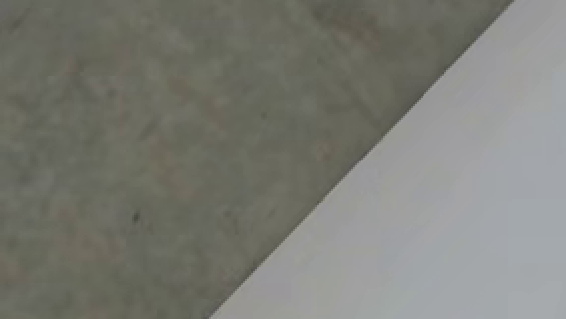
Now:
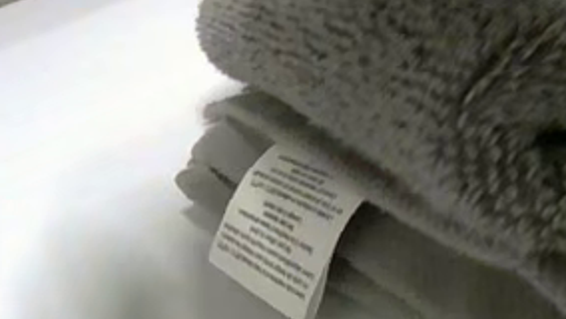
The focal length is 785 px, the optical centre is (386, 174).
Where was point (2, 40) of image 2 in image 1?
[415, 177]
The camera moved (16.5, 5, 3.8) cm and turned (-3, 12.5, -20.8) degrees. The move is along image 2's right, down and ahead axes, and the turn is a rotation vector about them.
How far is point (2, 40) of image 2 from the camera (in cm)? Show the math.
Same point in image 1: (415, 177)
Lens distortion: small
Without the rotation = (415, 177) rotated by (3, -12.5, 20.8) degrees = (250, 115)
Shift in x = 250 − 2 = 248 px
Pixels from centre = 250 − 386 = -136 px
Depth = (focal length × move right − pixels from centre × move ahead) / shift = (785 × 16.5 − (-136) × 3.8) / 248 = (12952.5 − (-516.8)) / 248 = 13469.3 / 248 = 54.3 cm
